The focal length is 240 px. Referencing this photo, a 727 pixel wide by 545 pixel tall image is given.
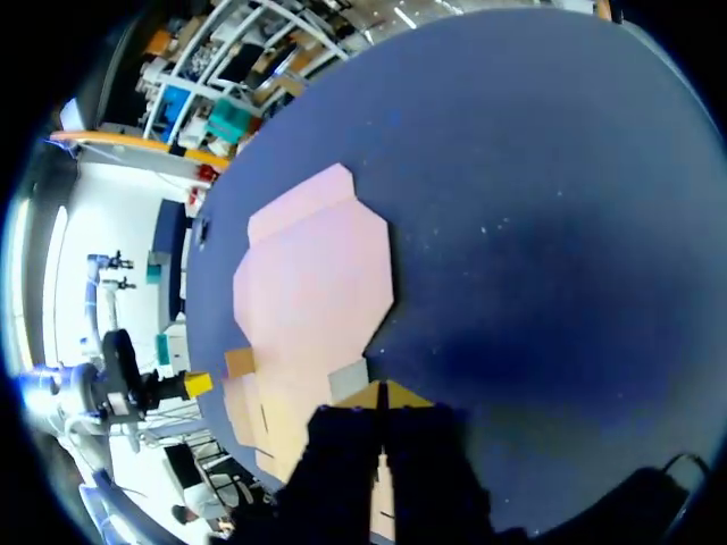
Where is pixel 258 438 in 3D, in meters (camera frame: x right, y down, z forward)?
(-0.193, 0.234, 0.289)

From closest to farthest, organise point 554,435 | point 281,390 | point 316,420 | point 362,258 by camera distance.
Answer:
point 316,420, point 554,435, point 362,258, point 281,390

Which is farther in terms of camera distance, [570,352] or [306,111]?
[306,111]

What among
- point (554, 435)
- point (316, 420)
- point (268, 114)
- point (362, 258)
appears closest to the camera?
point (316, 420)

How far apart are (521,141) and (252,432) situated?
0.482 metres

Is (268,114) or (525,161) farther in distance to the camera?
(268,114)

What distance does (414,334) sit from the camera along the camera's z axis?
0.165m

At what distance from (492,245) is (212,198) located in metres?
0.638

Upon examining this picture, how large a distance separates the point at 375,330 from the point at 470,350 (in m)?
0.073

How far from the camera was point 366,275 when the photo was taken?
0.611 ft

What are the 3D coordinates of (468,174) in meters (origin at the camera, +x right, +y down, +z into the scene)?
(0.063, -0.084, 0.146)

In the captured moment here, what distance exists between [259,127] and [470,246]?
9.075 ft

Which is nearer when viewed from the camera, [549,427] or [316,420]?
[316,420]

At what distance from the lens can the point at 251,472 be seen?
333 millimetres

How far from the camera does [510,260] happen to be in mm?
131

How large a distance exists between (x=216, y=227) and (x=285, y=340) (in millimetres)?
360

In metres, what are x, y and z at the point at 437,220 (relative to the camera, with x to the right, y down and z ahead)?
(0.041, -0.050, 0.159)

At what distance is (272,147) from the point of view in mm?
305

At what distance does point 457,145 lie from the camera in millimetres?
150

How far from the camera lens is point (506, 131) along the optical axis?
0.422 ft

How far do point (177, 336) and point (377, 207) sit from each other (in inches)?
111.54

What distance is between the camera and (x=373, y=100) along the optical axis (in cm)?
19.8

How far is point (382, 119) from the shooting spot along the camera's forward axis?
18.9 centimetres
